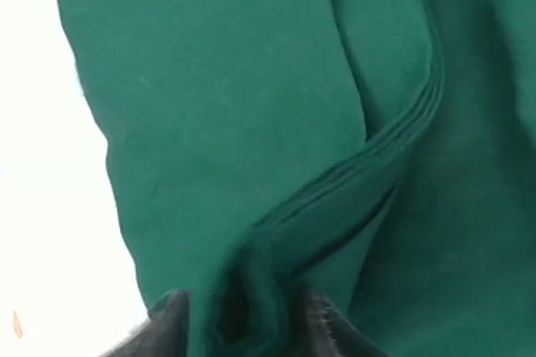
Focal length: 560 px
From the jaws, how far left or right is the cloth at pixel (260, 7)?
3 mm to the right.
gripper pushed 200 mm where it points... still short of the cloth at pixel (260, 7)? Answer yes or no.
No.
